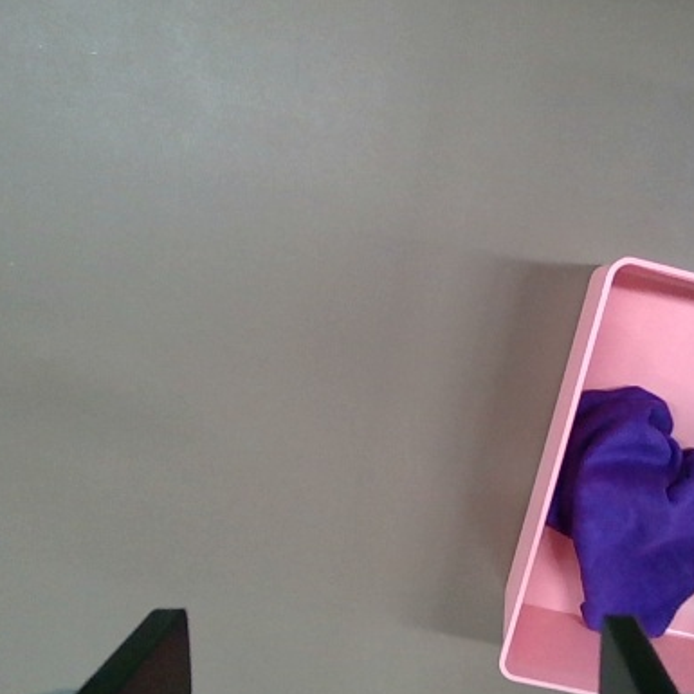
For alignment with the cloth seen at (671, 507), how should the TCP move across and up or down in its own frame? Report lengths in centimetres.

18.9 centimetres to the right / 8.8 centimetres down

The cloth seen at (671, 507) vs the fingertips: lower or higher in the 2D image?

higher

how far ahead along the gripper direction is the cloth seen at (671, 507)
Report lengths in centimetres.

37.1 centimetres

